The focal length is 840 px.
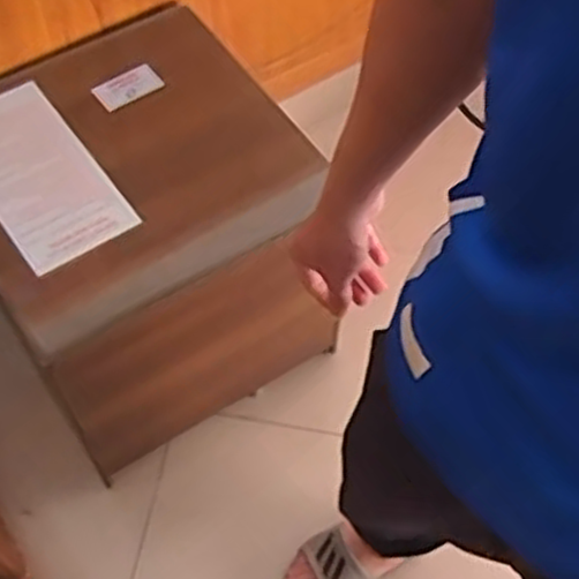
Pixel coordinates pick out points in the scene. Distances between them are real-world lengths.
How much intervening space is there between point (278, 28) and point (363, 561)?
2.847ft

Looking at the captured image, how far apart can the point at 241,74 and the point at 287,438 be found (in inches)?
22.32

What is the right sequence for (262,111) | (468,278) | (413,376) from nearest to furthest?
(468,278)
(413,376)
(262,111)

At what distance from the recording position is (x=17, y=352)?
1.524m

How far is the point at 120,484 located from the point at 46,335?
1.402ft

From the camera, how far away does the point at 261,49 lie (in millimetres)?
1446

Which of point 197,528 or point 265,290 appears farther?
point 197,528

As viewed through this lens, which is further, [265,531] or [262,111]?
[265,531]

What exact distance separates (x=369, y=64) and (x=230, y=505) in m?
0.912

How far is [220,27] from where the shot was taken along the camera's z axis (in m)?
1.357

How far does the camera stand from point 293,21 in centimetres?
143.7

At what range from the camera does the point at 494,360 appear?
1.474ft

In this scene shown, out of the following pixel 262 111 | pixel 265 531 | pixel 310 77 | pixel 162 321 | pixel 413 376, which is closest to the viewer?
pixel 413 376

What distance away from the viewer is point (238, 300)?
111.4 cm

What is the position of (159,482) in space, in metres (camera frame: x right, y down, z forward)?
(-0.206, 0.307, 1.328)

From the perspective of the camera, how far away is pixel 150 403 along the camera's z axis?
1.159m

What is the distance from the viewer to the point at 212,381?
48.40 inches

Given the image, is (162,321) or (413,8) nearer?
(413,8)

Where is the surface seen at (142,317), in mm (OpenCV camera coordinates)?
(-177, 35, 1020)

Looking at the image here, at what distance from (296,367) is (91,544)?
0.425m

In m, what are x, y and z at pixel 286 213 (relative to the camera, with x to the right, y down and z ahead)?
(-0.003, -0.095, 1.076)

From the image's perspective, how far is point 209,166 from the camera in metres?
1.119

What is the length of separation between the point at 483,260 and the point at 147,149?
0.769 meters
